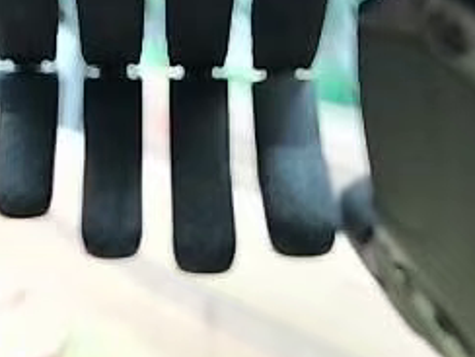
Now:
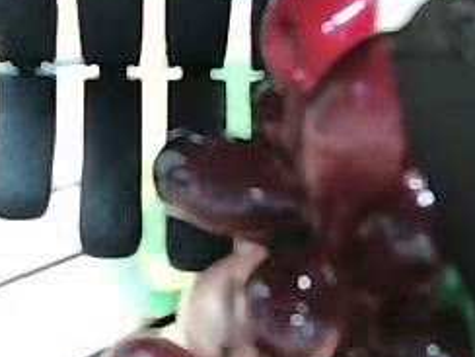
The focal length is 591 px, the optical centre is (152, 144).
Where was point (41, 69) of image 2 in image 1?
on the gripper
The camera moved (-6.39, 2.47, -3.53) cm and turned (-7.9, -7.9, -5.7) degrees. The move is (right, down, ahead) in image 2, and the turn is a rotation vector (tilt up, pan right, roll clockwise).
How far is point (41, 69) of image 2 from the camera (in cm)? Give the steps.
Same point in image 1: it moves with the camera, so can't triangulate
Estimated depth ≈ 13.0 cm
